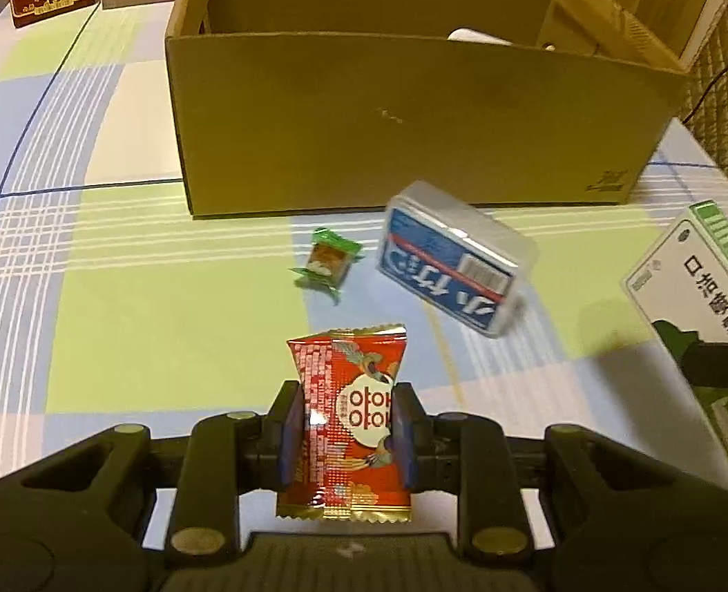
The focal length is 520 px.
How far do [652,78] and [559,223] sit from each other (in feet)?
0.43

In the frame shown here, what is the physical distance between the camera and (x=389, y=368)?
0.529 feet

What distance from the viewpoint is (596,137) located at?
31.8 cm

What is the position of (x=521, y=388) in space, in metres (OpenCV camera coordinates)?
(0.089, 0.053, 0.279)

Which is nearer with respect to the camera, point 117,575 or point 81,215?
point 117,575

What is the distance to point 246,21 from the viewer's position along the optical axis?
0.41 metres

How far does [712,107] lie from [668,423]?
83.8 cm

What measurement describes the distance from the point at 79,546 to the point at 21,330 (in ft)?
0.85

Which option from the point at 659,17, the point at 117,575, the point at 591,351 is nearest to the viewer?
the point at 117,575

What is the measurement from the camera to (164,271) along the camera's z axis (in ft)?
0.97

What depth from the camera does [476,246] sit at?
0.861ft

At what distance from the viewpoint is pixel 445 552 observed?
0.200ft

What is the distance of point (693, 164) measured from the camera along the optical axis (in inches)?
17.67

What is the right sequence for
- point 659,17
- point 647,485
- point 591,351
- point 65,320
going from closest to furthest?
point 647,485, point 65,320, point 591,351, point 659,17

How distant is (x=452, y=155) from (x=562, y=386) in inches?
6.14

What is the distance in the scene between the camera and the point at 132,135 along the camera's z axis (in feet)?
1.19

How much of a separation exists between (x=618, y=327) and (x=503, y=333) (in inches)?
3.42

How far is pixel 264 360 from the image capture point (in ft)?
0.89

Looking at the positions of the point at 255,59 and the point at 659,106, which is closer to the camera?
the point at 255,59

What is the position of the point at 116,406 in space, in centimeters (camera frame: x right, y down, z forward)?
(-12.7, 5.8, 24.0)

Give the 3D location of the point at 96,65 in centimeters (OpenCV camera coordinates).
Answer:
(-26.0, -22.2, 41.7)

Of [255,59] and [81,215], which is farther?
[81,215]

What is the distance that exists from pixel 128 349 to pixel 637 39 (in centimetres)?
41.8
